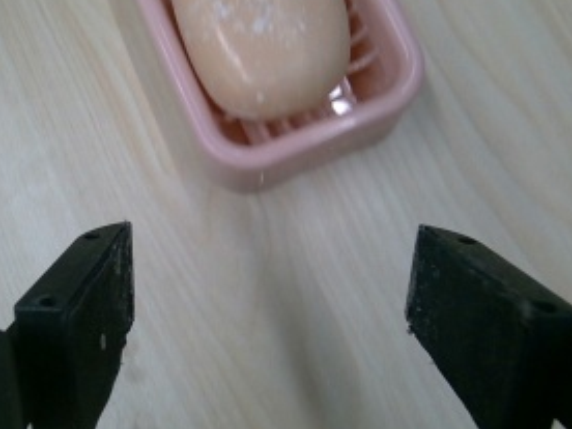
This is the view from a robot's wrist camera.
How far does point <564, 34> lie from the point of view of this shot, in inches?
about 8.0 inches

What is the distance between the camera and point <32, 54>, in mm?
about 181 millimetres

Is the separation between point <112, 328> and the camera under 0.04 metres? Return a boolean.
false

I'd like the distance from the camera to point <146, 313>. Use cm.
about 17.1 centimetres

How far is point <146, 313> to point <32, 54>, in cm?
about 12.1 centimetres

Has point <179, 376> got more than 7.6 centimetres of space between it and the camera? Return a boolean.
true

